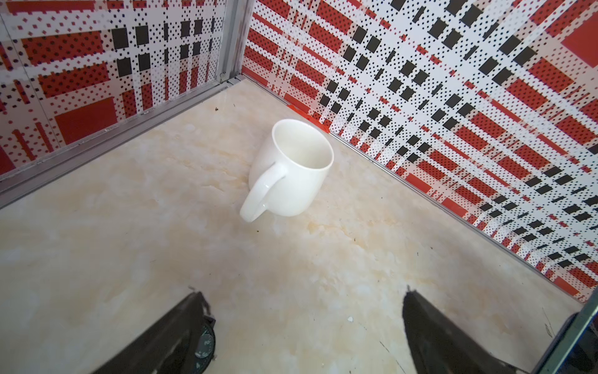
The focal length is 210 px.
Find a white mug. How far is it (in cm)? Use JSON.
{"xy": [291, 165], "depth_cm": 21.7}
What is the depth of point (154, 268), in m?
0.19
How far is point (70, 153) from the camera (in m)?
0.26
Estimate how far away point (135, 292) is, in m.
0.17
